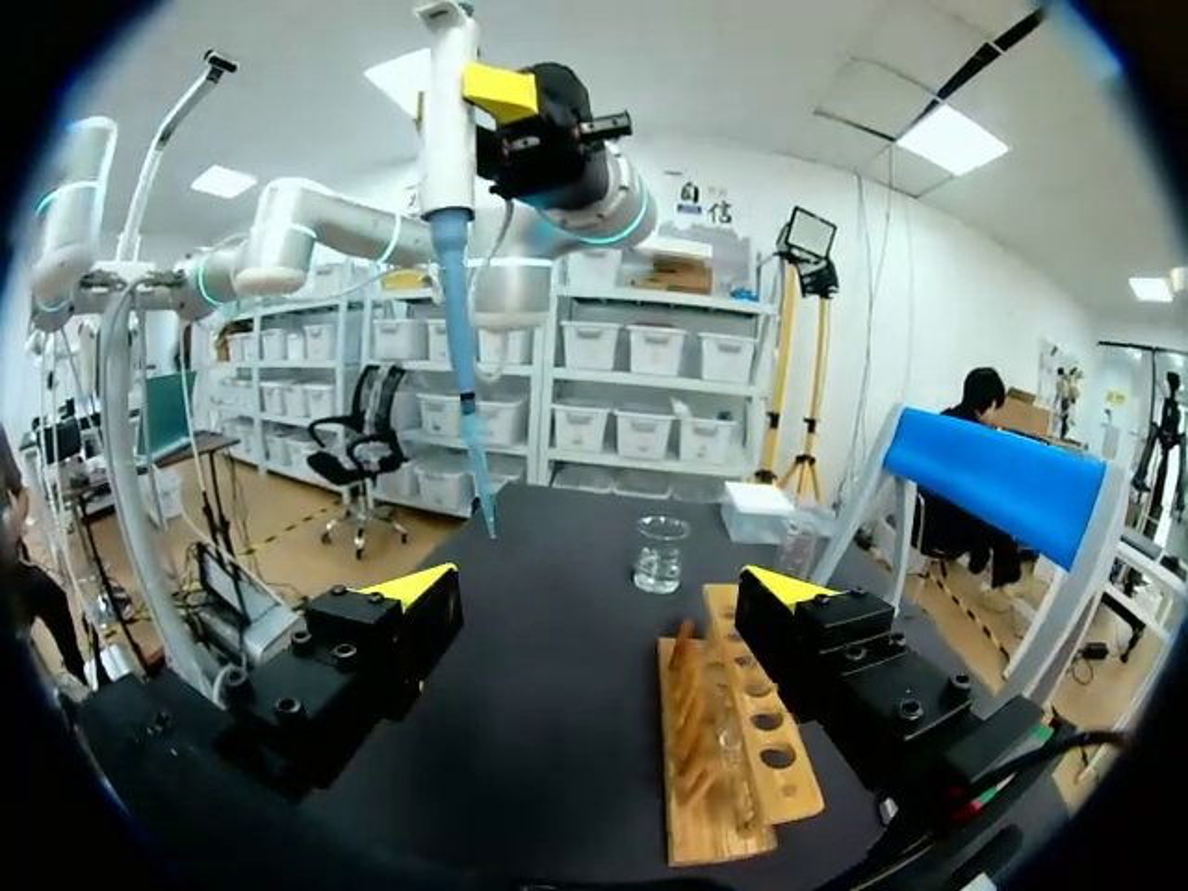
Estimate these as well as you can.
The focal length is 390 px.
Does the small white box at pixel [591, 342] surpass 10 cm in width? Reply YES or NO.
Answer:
YES
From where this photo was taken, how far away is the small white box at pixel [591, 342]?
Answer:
about 1897 mm
